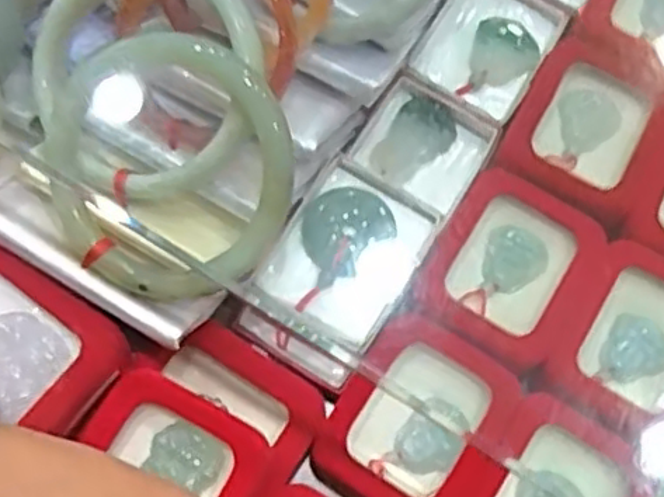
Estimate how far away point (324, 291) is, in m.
0.29
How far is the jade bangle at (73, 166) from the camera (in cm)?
25.9
